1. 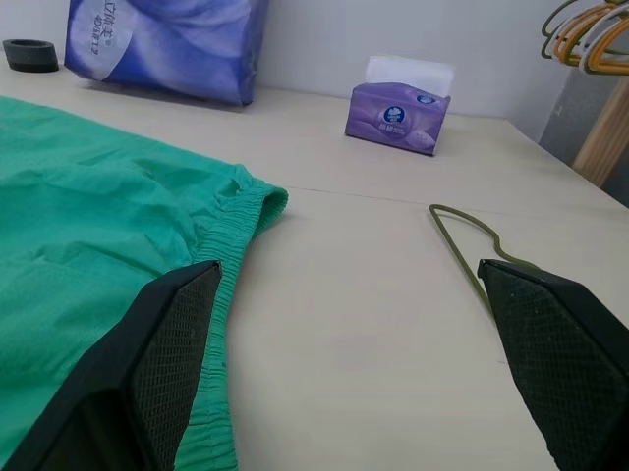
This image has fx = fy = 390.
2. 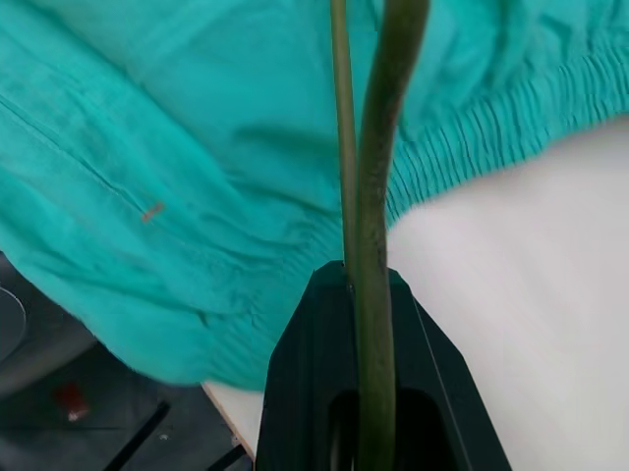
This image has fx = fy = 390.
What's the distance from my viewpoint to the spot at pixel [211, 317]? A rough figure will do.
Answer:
12cm
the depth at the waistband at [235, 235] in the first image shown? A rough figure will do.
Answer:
25cm
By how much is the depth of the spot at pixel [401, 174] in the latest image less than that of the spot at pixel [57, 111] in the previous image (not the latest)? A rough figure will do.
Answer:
29cm
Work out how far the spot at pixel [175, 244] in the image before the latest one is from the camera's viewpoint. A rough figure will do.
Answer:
24cm
